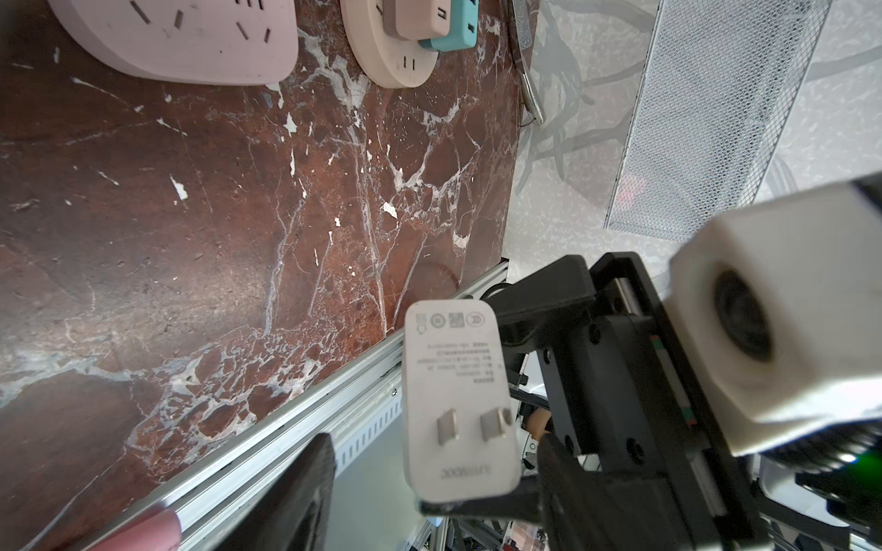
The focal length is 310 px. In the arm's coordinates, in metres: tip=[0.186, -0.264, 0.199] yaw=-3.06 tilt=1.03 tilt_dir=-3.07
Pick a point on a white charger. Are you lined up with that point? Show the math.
White charger: pixel (460, 442)
Going straight down, the gripper lands at: (436, 453)
Gap right in the picture ≈ 0.000 m
Gap up in the picture ≈ 0.010 m
Picture right, in the arm's axes = (cos(yaw), sin(yaw)) = (cos(-3.06), sin(-3.06)) = (-0.997, -0.082)
Picture up, in the arm's axes = (-sin(yaw), cos(yaw)) = (0.082, -0.997)
Move = gap right × picture right + gap up × picture up = 0.000 × (-0.997, -0.082) + 0.010 × (0.082, -0.997) = (0.001, -0.010) m
Goal = tip + move = (0.186, -0.264) + (0.001, -0.010) = (0.187, -0.274) m
Distance to move = √(0.001² + (-0.010)²) = 0.010 m
Lined up (within 0.02 m)? 0.010 < 0.02, so yes
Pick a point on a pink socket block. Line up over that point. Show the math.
Pink socket block: pixel (194, 41)
Going straight down, the gripper lands at: (436, 453)
Gap right in the picture ≈ 0.042 m (as if seen from straight overhead; perspective puts the point's pixel left of the landing spot)
Gap up in the picture ≈ 0.114 m
Picture right, in the arm's axes = (cos(yaw), sin(yaw)) = (cos(-3.06), sin(-3.06)) = (-0.997, -0.082)
Picture up, in the arm's axes = (-sin(yaw), cos(yaw)) = (0.082, -0.997)
Move = gap right × picture right + gap up × picture up = 0.042 × (-0.997, -0.082) + 0.114 × (0.082, -0.997) = (-0.033, -0.117) m
Goal = tip + move = (0.186, -0.264) + (-0.033, -0.117) = (0.153, -0.381) m
Distance to move = √((-0.033)² + (-0.117)²) = 0.122 m
Already lined up (within 0.02 m)? 0.122 ≥ 0.02, so no
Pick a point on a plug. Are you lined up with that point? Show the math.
Plug: pixel (415, 19)
Going straight down, the gripper lands at: (436, 453)
Gap right in the picture ≈ 0.177 m (as if seen from straight overhead; perspective puts the point's pixel left of the landing spot)
Gap up in the picture ≈ 0.139 m
Picture right, in the arm's axes = (cos(yaw), sin(yaw)) = (cos(-3.06), sin(-3.06)) = (-0.997, -0.082)
Picture up, in the arm's axes = (-sin(yaw), cos(yaw)) = (0.082, -0.997)
Move = gap right × picture right + gap up × picture up = 0.177 × (-0.997, -0.082) + 0.139 × (0.082, -0.997) = (-0.165, -0.153) m
Goal = tip + move = (0.186, -0.264) + (-0.165, -0.153) = (0.021, -0.417) m
Distance to move = √((-0.165)² + (-0.153)²) = 0.225 m
Lined up (within 0.02 m)? 0.225 ≥ 0.02, so no
